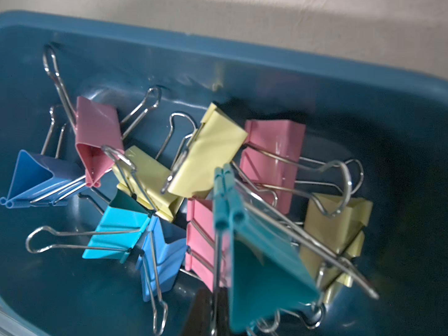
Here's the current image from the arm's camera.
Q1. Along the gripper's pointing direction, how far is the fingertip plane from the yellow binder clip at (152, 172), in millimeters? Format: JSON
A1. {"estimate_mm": 69}

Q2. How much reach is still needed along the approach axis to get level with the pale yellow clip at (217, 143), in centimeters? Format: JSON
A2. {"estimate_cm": 5}

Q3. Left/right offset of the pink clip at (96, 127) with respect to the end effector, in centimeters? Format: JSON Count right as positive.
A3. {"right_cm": -7}

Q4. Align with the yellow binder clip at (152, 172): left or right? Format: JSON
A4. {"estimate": "left"}

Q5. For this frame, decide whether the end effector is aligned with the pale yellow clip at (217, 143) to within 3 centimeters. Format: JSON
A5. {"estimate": false}

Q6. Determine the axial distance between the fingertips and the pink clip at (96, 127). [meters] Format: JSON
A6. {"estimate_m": 0.07}

